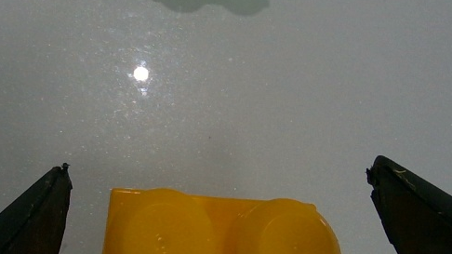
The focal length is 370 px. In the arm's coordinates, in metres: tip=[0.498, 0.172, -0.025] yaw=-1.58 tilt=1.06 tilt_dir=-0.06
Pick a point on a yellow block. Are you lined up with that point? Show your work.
Yellow block: pixel (219, 246)
Spot straight below the gripper: (180, 207)
Error right in the picture ≈ 0.002 m
Error up in the picture ≈ -0.021 m
Picture right, in the arm's axes = (cos(yaw), sin(yaw)) = (cos(-1.58), sin(-1.58)) = (-0.009, -1.000)
Picture up, in the arm's axes = (-sin(yaw), cos(yaw)) = (1.000, -0.009)
Move = error right · picture right + error up · picture up = 0.002 · (-0.009, -1.000) + (-0.021) · (1.000, -0.009) = (-0.021, -0.002) m
Goal = tip + move = (0.498, 0.172) + (-0.021, -0.002) = (0.477, 0.170) m
Length of the move = √((-0.021)² + (-0.002)²) = 0.021 m
Lined up (within 0.02 m)? 0.021 ≥ 0.02, so no
